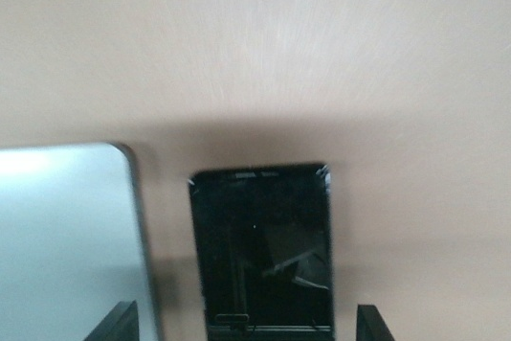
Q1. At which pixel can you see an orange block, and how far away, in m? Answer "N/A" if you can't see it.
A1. N/A

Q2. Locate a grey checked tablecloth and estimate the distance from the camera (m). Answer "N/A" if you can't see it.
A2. N/A

